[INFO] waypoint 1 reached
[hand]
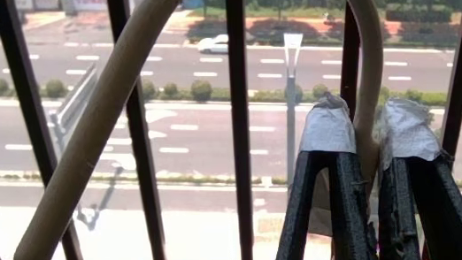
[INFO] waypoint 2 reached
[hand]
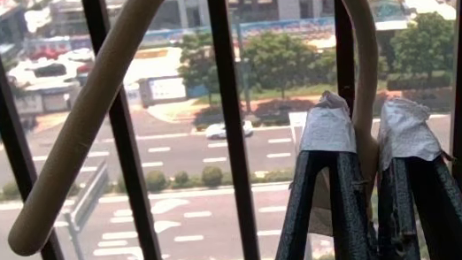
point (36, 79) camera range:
58.7 cm
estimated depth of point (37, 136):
61.5 cm
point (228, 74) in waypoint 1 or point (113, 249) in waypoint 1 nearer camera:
point (228, 74) in waypoint 1
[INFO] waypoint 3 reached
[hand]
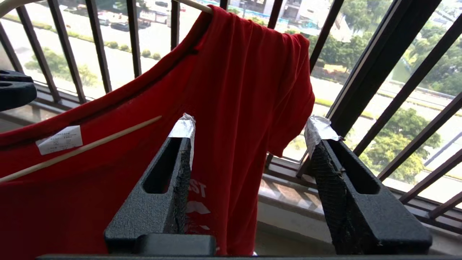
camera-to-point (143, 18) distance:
58.3 cm
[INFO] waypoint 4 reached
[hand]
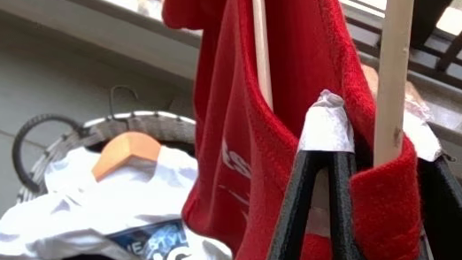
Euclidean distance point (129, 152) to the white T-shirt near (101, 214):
10.0 cm
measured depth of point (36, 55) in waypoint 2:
57.6 cm
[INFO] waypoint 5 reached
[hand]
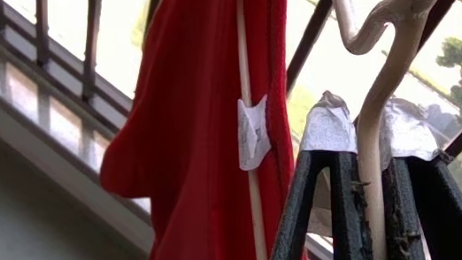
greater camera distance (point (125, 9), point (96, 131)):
point (96, 131)
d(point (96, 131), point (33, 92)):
13.7 cm
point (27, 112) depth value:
106.5 cm
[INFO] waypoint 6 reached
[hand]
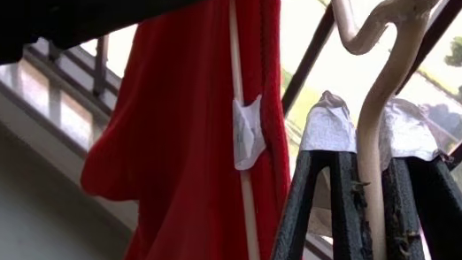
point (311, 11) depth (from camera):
68.4 cm
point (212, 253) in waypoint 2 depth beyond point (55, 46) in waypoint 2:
8.6 cm
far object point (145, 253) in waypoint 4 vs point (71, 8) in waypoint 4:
point (71, 8) in waypoint 4
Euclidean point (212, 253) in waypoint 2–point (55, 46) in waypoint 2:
27.0 cm
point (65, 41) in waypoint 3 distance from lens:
66.8 cm
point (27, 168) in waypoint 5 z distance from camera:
122.5 cm
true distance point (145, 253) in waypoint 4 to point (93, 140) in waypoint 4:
18.8 cm
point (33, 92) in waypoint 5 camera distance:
108.9 cm
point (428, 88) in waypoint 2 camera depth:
53.3 cm
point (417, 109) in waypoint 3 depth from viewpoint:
55.1 cm
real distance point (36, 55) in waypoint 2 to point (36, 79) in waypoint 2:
2.3 cm
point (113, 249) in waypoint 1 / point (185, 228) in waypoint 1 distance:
10.7 cm
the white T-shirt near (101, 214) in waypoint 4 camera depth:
81.4 cm
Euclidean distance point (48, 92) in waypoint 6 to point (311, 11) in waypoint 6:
57.5 cm
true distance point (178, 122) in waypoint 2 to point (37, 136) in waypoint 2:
14.2 cm
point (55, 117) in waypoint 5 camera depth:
106.7 cm
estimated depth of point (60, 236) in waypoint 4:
80.8 cm
